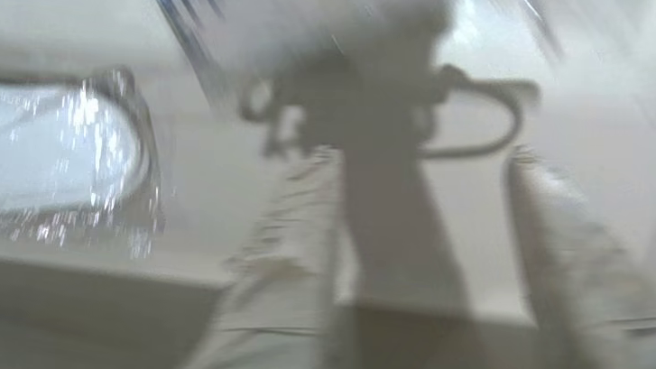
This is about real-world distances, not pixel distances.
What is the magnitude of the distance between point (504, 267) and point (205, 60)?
0.277 meters

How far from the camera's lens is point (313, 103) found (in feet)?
1.378

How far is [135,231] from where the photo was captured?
1.593 ft

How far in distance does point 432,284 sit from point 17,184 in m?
0.325

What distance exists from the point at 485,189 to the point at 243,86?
193 mm

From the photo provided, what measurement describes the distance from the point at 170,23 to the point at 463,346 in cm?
34.1

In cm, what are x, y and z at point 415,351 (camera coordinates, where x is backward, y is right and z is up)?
(-48.3, 7.5, -14.1)

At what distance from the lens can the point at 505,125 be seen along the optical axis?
0.408 m

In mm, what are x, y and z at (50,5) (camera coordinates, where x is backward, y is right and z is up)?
(-412, -186, 121)

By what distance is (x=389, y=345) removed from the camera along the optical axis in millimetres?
484

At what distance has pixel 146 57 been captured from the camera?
420 millimetres

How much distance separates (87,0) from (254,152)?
15.0cm

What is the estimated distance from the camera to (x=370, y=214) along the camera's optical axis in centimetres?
45.4

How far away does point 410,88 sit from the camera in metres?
0.406

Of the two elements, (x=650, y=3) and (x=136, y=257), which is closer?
(x=650, y=3)

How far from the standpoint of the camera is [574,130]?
15.88 inches

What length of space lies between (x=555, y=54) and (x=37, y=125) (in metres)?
0.361

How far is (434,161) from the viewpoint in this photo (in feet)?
1.404

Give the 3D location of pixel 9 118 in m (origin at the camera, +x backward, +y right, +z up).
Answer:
(-0.423, -0.220, 0.045)
